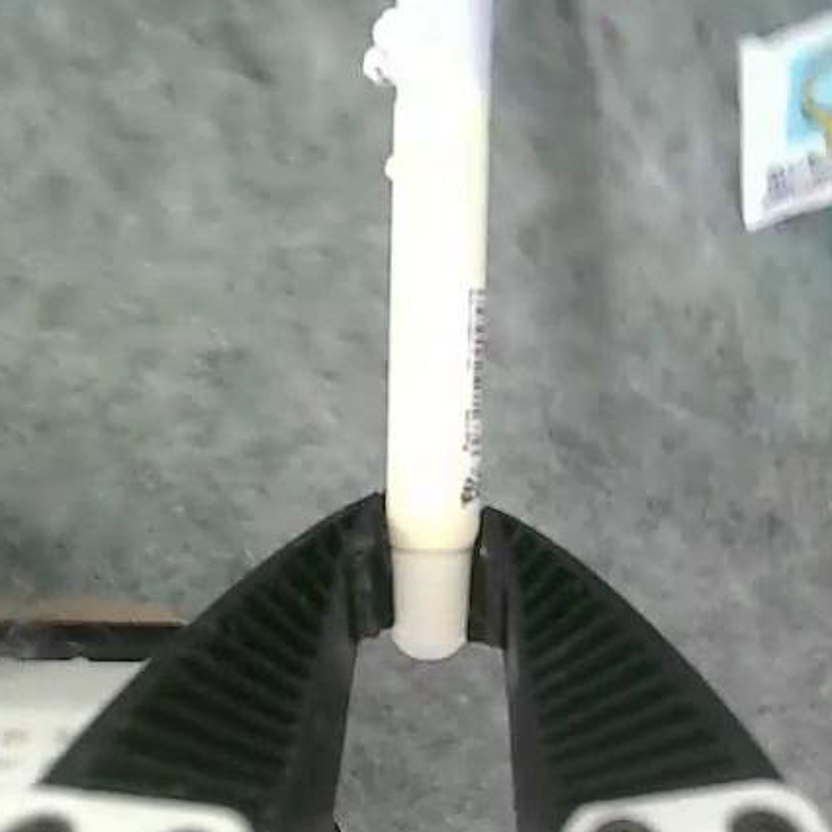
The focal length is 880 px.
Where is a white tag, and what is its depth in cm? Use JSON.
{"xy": [829, 87], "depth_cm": 14.1}
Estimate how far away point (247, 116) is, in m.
0.147
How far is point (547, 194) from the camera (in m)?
0.153
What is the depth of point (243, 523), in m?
0.179
